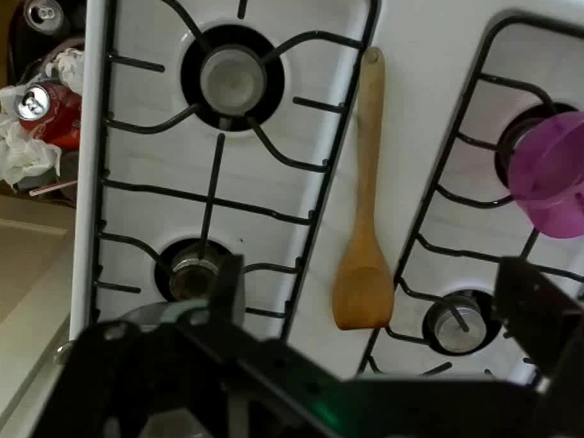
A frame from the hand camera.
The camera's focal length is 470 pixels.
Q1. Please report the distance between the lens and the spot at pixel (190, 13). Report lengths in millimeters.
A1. 424 millimeters

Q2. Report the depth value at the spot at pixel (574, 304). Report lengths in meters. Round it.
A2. 0.13 meters

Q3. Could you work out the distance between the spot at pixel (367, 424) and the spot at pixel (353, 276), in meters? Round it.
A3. 0.45 meters

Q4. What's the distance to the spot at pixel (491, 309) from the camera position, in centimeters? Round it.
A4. 56 centimeters

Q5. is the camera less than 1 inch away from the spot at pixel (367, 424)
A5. no

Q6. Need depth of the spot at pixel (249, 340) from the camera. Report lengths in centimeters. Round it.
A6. 10 centimeters

